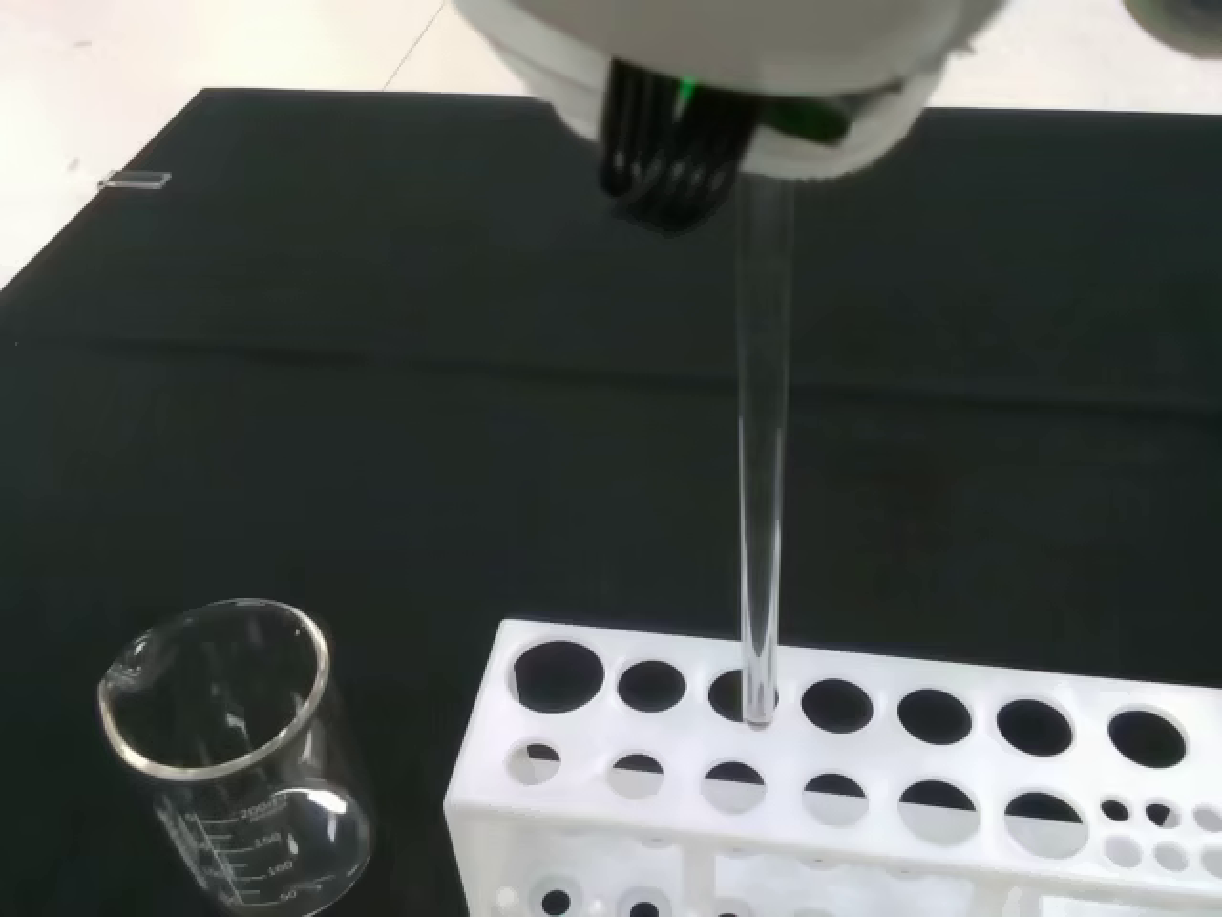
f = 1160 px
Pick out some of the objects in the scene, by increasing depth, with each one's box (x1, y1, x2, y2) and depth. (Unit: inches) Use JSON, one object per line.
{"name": "white test tube rack", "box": [445, 621, 1222, 917], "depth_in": 13.7}
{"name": "glass beaker", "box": [97, 600, 372, 917], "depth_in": 15.9}

